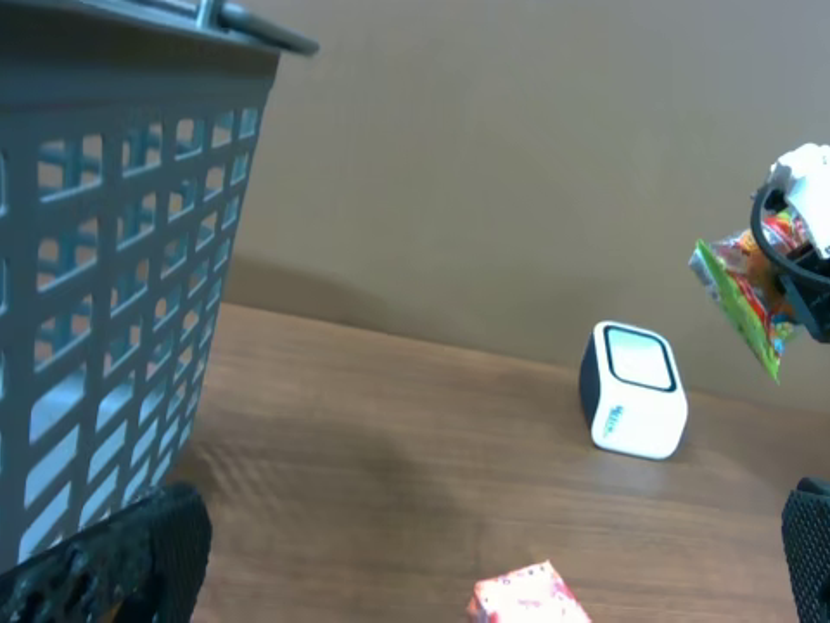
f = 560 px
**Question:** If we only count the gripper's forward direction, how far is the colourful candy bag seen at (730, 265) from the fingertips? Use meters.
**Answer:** Roughly 0.34 meters ahead of the tips.

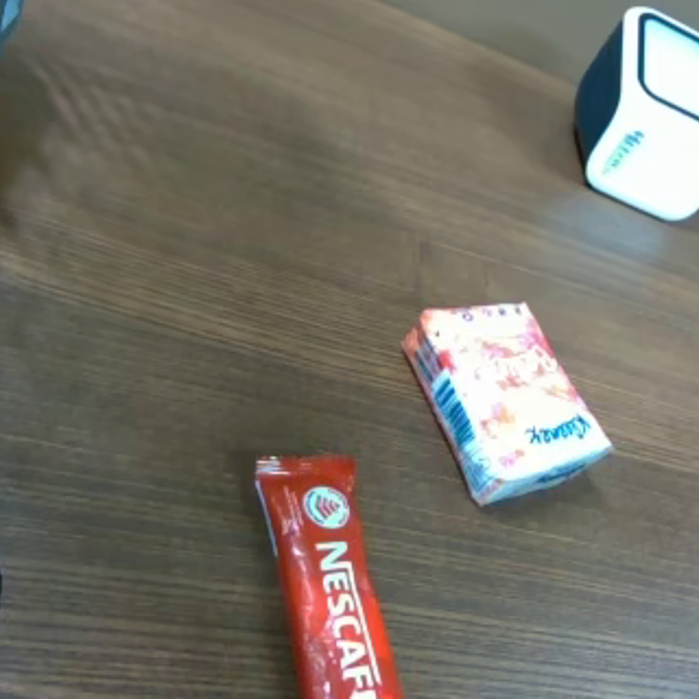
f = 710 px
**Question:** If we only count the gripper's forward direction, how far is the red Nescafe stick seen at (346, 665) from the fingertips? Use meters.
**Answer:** Roughly 0.06 meters ahead of the tips.

